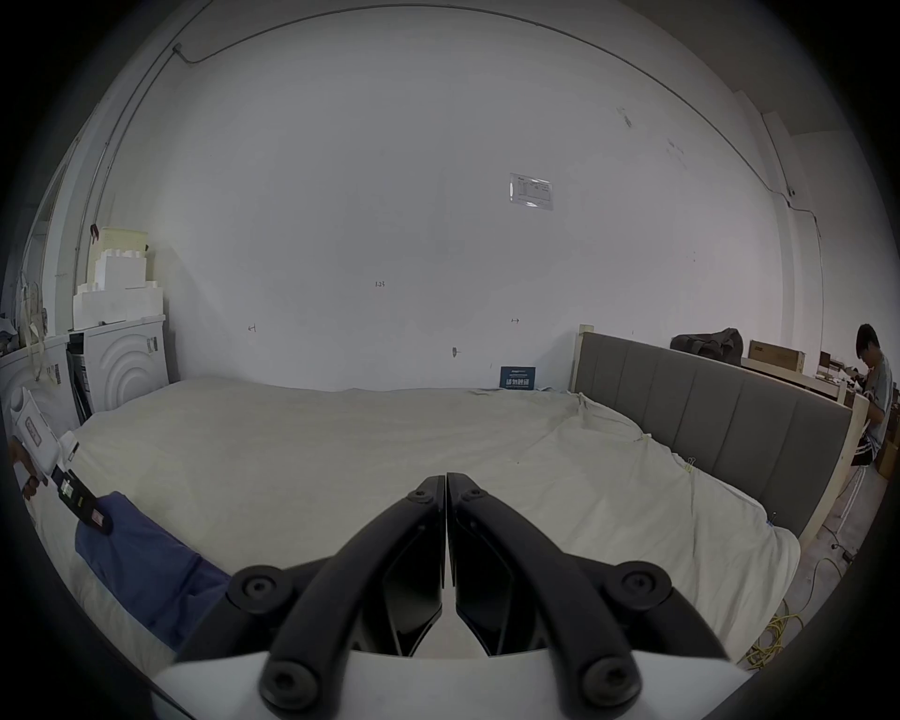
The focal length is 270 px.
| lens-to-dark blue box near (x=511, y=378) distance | 123.6 cm |
